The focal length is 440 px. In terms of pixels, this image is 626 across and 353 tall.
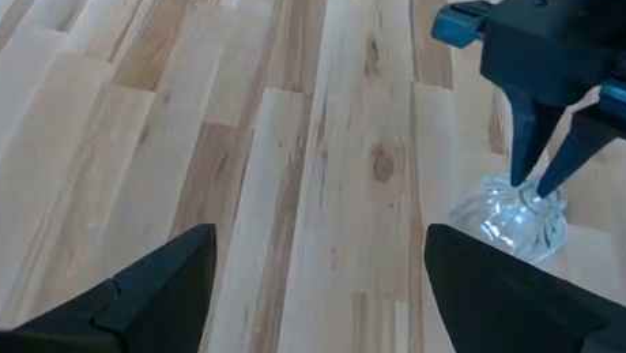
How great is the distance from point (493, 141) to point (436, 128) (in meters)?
0.054

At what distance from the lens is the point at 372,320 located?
30.9 cm

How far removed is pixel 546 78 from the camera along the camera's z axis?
201mm

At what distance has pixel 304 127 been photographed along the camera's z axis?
374 millimetres

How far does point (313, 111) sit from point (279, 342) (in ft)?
0.629

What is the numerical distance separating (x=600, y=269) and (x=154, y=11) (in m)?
0.444

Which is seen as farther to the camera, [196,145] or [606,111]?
[196,145]

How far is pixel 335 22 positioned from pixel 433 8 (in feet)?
0.387

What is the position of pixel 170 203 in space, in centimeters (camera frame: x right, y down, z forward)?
(-10.5, 2.0, 31.9)

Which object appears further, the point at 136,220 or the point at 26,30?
the point at 26,30

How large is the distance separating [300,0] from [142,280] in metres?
0.424

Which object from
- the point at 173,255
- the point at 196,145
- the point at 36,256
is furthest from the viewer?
the point at 196,145

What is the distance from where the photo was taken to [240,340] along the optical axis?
0.936 feet

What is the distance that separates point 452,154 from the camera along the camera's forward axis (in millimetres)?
392

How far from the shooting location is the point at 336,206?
0.345 m

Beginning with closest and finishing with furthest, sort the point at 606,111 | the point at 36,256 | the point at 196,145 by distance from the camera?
the point at 606,111 → the point at 36,256 → the point at 196,145

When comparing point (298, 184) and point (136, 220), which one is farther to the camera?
point (298, 184)

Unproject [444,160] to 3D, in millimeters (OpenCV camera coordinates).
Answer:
(113, -14, 387)

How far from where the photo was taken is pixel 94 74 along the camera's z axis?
0.358 meters

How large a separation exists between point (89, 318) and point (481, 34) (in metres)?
0.263

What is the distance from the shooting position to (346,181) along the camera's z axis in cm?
35.7

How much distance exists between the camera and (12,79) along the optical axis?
13.36 inches

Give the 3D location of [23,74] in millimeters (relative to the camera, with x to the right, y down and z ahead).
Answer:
(-237, -84, 344)
